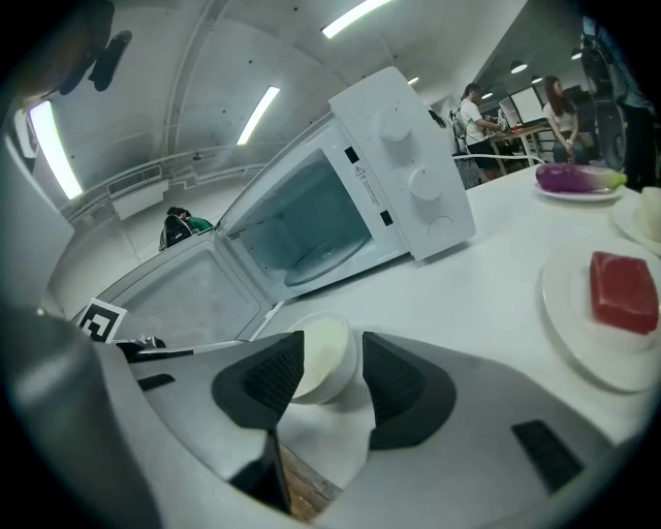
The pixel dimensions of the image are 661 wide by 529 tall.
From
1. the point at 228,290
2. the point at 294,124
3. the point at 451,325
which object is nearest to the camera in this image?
the point at 451,325

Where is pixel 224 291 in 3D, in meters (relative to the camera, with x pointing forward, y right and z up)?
(0.284, -0.226, -0.071)

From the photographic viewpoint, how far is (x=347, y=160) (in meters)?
0.197

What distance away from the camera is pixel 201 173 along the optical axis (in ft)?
7.442

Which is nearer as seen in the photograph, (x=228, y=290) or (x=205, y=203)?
(x=228, y=290)

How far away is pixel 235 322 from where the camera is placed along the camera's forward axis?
10.97 inches

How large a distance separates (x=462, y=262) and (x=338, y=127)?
24.8 centimetres

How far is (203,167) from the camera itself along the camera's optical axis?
2290 millimetres

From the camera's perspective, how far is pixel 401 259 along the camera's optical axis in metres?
0.261

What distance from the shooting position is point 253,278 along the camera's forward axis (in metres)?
0.342

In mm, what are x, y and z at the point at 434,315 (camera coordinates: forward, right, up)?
(143, 108, -61)

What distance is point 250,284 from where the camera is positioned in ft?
1.091

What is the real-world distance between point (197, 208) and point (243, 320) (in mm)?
3469

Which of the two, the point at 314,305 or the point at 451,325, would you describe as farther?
the point at 314,305

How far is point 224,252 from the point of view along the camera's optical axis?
0.304 m

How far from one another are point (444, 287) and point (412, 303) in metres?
0.043

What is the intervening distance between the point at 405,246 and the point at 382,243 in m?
0.036
